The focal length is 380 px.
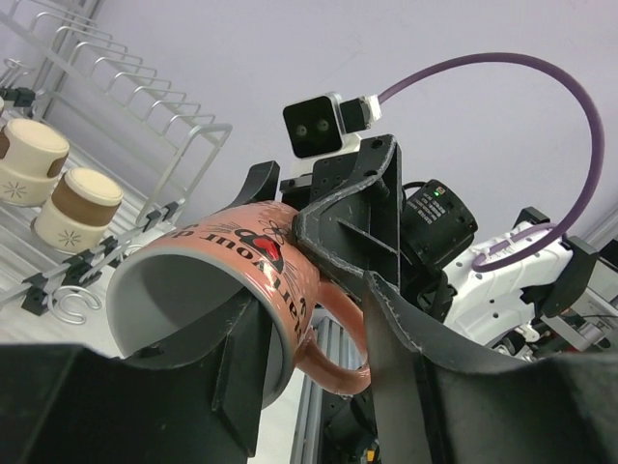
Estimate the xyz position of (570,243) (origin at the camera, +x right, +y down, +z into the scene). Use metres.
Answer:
(0.288, 0.012, 0.419)

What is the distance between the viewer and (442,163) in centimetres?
71.9

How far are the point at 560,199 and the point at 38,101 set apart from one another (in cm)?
97.2

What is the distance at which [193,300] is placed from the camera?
15.3cm

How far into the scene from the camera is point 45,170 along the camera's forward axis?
0.450 meters

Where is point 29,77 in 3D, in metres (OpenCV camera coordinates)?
(-0.473, -0.257, 0.620)

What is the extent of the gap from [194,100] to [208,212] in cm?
22.1

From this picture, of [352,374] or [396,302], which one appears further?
[352,374]

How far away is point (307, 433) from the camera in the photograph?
20.69 inches

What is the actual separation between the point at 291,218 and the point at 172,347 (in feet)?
0.295

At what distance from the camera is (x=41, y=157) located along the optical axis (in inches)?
17.18

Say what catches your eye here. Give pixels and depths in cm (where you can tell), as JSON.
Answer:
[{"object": "rack bars", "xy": [165, 107]}, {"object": "brown cups", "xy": [29, 159], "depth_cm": 43.2}, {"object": "salmon-orange cup", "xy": [223, 251], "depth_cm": 12.0}]

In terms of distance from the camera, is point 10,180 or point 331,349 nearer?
point 10,180

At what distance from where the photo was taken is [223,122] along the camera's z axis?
2.373 ft

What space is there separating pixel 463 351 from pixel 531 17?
0.762 meters

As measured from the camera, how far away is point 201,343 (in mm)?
79

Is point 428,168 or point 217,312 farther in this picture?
point 428,168

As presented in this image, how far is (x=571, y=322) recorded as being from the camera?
88.9 centimetres
